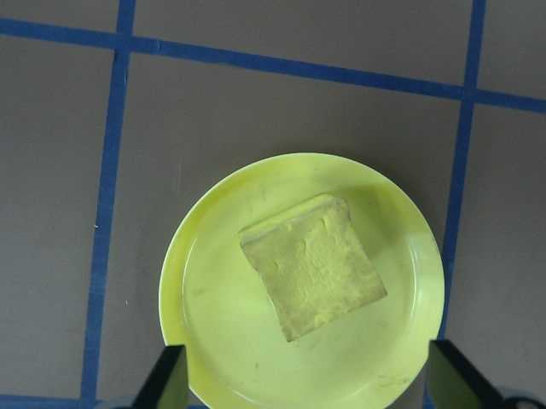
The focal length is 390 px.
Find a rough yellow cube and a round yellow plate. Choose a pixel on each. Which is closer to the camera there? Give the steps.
Rough yellow cube: pixel (310, 267), depth ≈ 20.9 cm
Round yellow plate: pixel (205, 341), depth ≈ 26.0 cm
Depths: 20.9 < 26.0
Closer to the camera: rough yellow cube
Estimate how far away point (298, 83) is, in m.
0.26
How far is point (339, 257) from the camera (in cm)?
20.9
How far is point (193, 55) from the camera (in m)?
0.25
